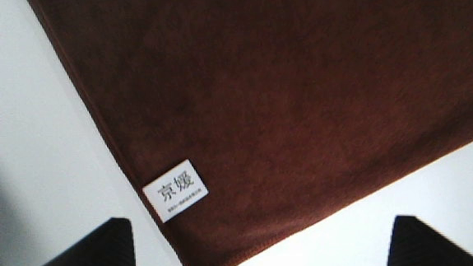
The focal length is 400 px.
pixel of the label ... (174, 191)
